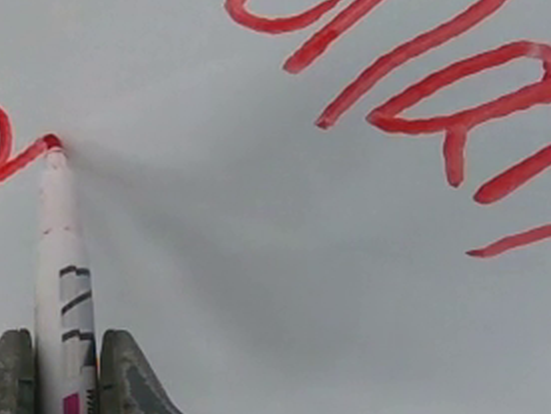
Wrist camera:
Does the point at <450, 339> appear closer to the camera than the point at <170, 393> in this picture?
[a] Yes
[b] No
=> a
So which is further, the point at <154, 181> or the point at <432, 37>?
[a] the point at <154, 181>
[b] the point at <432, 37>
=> a
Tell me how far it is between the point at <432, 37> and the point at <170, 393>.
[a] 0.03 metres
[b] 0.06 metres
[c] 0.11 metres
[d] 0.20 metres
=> c
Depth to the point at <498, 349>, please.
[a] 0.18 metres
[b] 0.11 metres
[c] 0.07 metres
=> a
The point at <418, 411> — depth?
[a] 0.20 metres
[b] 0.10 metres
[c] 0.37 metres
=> a
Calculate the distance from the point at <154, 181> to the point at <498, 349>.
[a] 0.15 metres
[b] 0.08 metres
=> b
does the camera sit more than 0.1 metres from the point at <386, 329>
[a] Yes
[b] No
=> a
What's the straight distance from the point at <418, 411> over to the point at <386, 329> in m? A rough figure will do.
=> 0.02 metres
